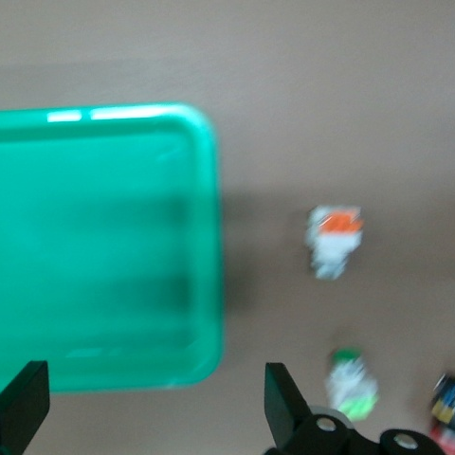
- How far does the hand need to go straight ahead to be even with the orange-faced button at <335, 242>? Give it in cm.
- 18 centimetres.
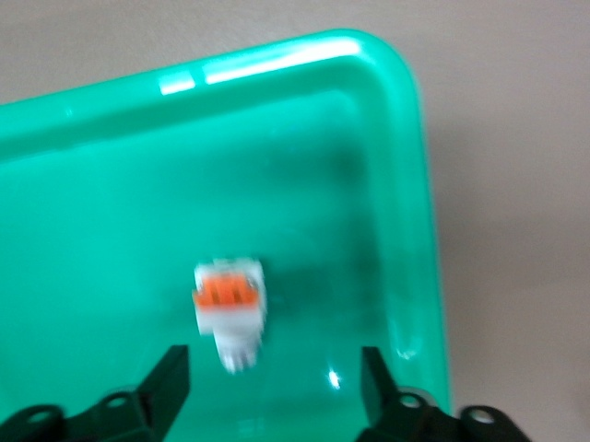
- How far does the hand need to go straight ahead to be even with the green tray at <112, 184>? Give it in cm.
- 5 centimetres.
